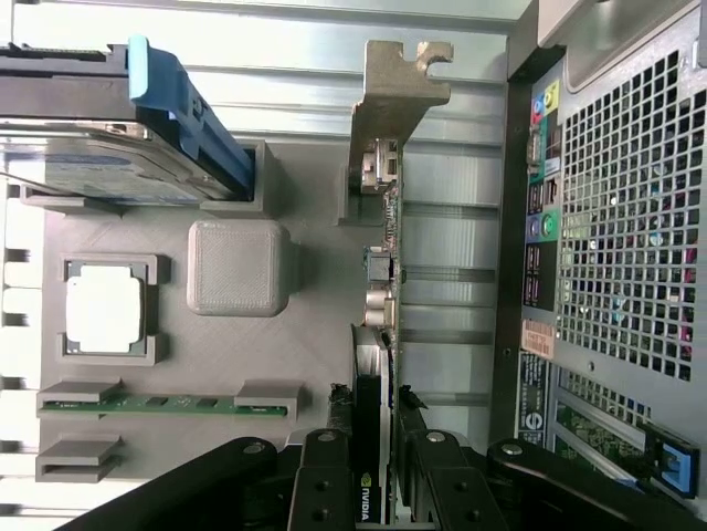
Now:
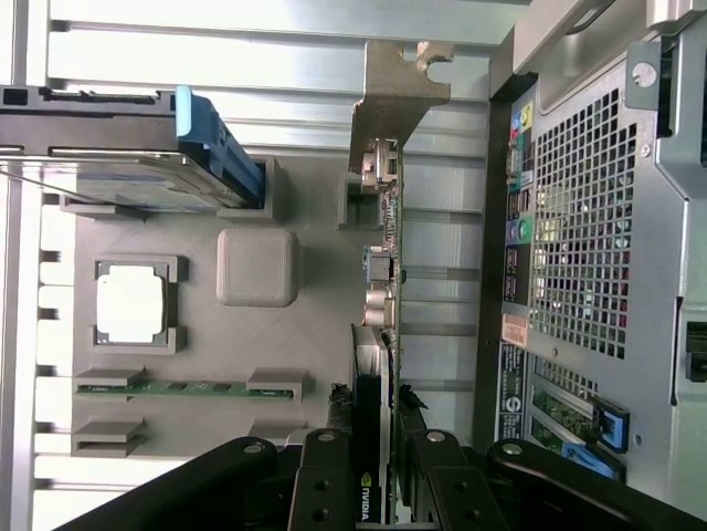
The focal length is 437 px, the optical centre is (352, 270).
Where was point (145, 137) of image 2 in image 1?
[93, 103]
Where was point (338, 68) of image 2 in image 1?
[340, 45]
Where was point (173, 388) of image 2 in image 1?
[153, 404]
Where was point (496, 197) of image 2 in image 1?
[515, 189]
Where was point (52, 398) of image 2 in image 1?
[19, 414]
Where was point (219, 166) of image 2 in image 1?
[193, 145]
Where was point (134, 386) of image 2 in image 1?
[108, 401]
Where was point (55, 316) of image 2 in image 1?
[23, 322]
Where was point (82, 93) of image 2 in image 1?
[11, 46]
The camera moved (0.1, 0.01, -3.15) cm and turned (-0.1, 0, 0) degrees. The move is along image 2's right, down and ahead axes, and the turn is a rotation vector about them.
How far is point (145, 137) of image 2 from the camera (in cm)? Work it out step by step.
In image 1: (93, 103)
Lens distortion: small
With the camera's turn undone = (93, 103) rotated by (0.1, 0, 0) degrees = (93, 102)
Disparity in x = 93 - 145 = -52 px
Pixels from centre = 93 - 352 = -259 px
Depth = (focal length × move right - pixels from centre × move ahead) / disparity = (437 × 0.1 - (-259) × (-3.15)) / (-52) = (43.7 - 815.85) / (-52) = -772.15 / (-52) = 14.8 cm
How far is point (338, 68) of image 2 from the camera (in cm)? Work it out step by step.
In image 1: (340, 45)
Lens distortion: small
With the camera's turn undone = (340, 45) rotated by (0.1, 0, 0) degrees = (340, 44)
Disparity in y = 44 - 68 = -24 px
Pixels from centre = 44 - 270 = -226 px
Depth = (focal length × move down - pixels from centre × move ahead) / disparity = (437 × 0.01 - (-226) × (-3.15)) / (-24) = (4.37 - 711.9) / (-24) = -707.53 / (-24) = 29.5 cm
